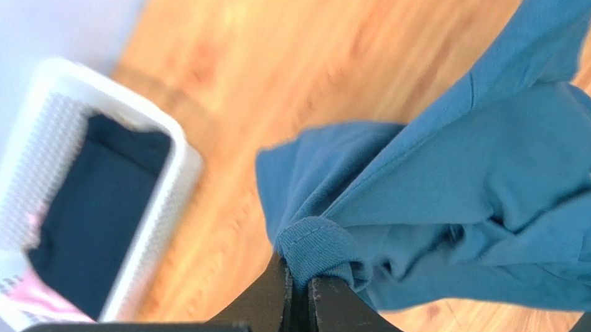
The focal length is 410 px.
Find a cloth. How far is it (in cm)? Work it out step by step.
Position in the image: (97, 207)
Edges: (59, 293), (130, 130)
Size in the image = sqrt((130 - 59)**2 + (293 - 130)**2) = 178 px
Physical size ~ 25.4 cm
Distance from the camera = focal length * physical size / size in the image = 410 * 25.4 / 178 = 58.5 cm
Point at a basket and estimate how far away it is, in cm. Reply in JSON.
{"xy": [69, 94], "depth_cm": 56.5}
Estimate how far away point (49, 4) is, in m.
0.521
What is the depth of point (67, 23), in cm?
55.0
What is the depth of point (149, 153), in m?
0.570
